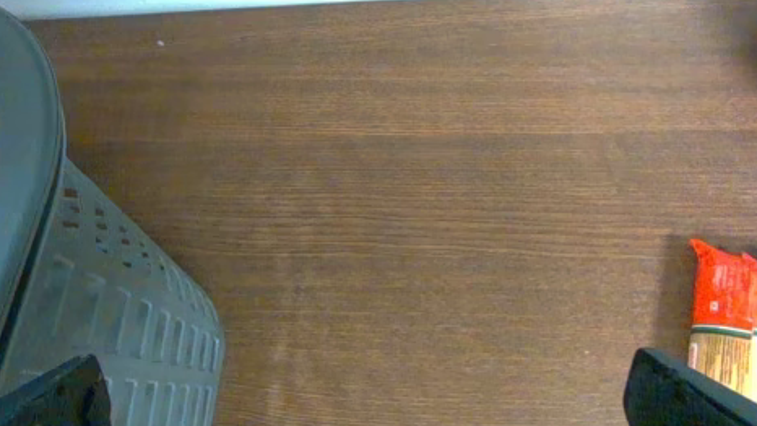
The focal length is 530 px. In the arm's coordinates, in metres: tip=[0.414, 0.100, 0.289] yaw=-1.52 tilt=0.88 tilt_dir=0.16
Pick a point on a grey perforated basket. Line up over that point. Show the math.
Grey perforated basket: at (8, 275)
Going straight down, the gripper lands at: (424, 415)
Error right in the image ≈ -0.100 m
Error up in the image ≈ 0.028 m
Image right, in the arm's axes = (cos(yaw), sin(yaw)) = (cos(-1.52), sin(-1.52)) = (0.051, -0.999)
Image up, in the arm's axes = (-sin(yaw), cos(yaw)) = (0.999, 0.051)
Move = error right × image right + error up × image up = -0.100 × (0.051, -0.999) + 0.028 × (0.999, 0.051) = (0.023, 0.101) m
Goal = tip + move = (0.414, 0.100) + (0.023, 0.101) = (0.437, 0.201) m
Length of the move = √(0.023² + 0.101²) = 0.104 m
Lined up before the move (within 0.02 m)? 0.104 ≥ 0.02, so no
